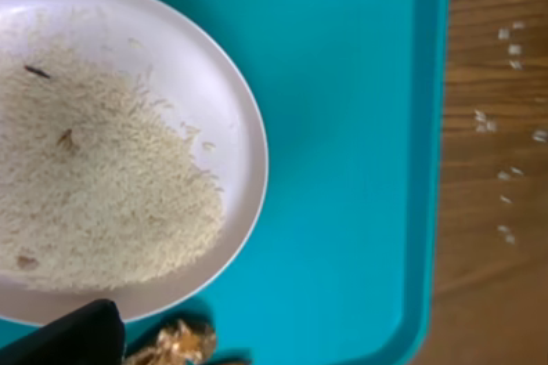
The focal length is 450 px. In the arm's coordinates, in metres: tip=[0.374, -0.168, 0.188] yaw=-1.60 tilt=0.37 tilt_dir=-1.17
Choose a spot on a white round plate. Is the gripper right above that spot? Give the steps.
White round plate: at (136, 33)
Spot straight below the gripper: (232, 133)
Gap right in the picture ≈ -0.045 m
Gap up in the picture ≈ 0.056 m
Picture right, in the arm's axes = (cos(yaw), sin(yaw)) = (cos(-1.60), sin(-1.60)) = (-0.029, -1.000)
Picture up, in the arm's axes = (-sin(yaw), cos(yaw)) = (1.000, -0.029)
Move = gap right · picture right + gap up · picture up = -0.045 · (-0.029, -1.000) + 0.056 · (1.000, -0.029) = (0.057, 0.043) m
Target = tip + move = (0.374, -0.168) + (0.057, 0.043) = (0.431, -0.125) m
Length of the move = √(0.057² + 0.043²) = 0.071 m
Lined up (within 0.02 m)? 0.071 ≥ 0.02, so no
